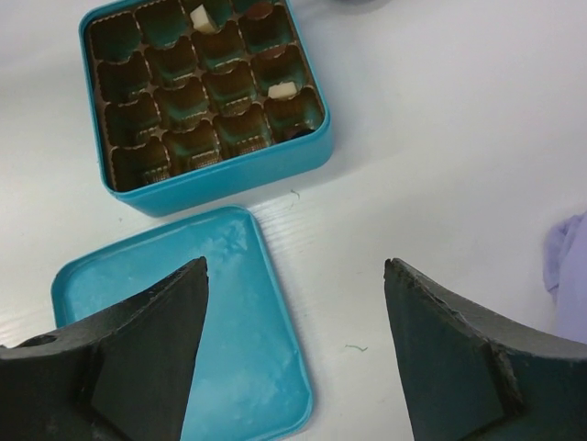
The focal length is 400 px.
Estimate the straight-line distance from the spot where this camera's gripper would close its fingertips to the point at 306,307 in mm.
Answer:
177

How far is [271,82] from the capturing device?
353 millimetres

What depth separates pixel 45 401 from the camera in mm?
55

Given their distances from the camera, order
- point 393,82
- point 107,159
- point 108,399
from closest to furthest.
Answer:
1. point 108,399
2. point 107,159
3. point 393,82

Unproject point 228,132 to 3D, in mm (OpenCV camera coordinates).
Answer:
(-54, -73, 331)

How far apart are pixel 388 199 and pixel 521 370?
282mm

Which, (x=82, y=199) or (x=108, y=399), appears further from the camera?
(x=82, y=199)

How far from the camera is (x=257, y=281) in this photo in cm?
32.6

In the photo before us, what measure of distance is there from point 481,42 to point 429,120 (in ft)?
0.31

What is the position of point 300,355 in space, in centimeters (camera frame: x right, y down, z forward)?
(0.5, 10.4, 30.5)

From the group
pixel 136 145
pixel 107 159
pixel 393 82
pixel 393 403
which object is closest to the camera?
pixel 393 403

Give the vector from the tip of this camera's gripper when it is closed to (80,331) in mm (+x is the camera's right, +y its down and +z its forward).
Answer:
(-44, 5, -69)

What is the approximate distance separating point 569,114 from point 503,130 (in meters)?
0.06

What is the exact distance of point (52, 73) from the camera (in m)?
0.41

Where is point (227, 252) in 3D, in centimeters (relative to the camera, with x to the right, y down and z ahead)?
(-5.6, 2.7, 33.5)

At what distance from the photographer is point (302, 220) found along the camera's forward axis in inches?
13.29

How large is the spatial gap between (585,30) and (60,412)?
465 mm

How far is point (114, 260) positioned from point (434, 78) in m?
0.33

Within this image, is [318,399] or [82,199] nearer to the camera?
[318,399]

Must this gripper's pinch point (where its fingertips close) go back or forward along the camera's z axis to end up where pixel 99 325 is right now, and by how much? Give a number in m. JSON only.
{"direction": "back", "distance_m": 0.065}

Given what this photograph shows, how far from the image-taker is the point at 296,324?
1.036 ft

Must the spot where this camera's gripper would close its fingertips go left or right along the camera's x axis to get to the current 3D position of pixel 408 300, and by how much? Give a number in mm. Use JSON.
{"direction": "right", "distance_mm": 33}

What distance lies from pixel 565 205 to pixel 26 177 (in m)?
0.48

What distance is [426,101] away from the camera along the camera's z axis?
1.156 feet

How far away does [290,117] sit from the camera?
0.34 meters

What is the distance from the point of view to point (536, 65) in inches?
13.78

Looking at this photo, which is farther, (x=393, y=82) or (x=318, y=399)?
(x=393, y=82)
